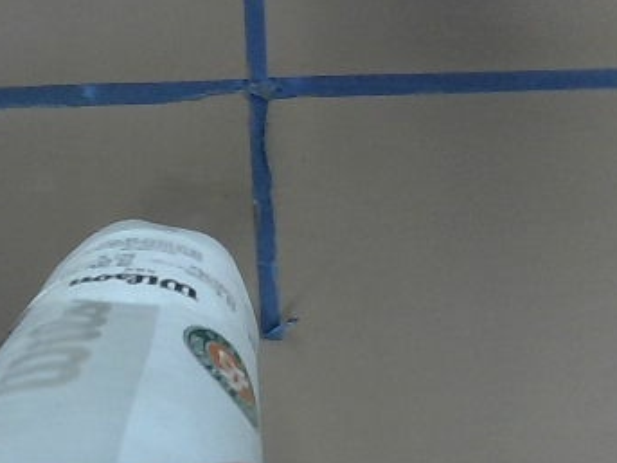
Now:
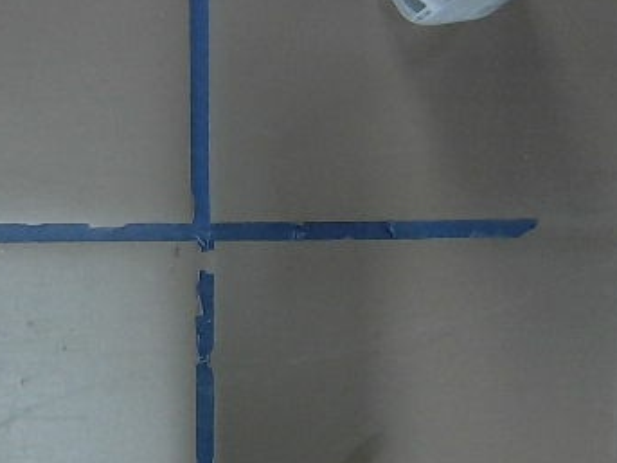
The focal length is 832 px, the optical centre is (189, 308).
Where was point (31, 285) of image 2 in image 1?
out of view
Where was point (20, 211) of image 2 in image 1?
out of view
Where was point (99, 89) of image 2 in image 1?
out of view
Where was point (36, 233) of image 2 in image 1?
out of view
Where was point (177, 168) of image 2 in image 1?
out of view
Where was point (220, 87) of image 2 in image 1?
out of view
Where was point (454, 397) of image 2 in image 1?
out of view
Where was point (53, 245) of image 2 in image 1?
out of view
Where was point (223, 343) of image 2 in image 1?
out of view
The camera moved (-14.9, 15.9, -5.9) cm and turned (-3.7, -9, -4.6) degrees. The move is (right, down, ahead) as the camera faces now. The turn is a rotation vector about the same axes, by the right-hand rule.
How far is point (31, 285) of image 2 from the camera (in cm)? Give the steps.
Match in image 1: out of view, so can't triangulate
Depth by eye: about 46.2 cm
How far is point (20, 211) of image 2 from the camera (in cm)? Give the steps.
Match in image 1: out of view, so can't triangulate
Depth by eye: about 45.6 cm
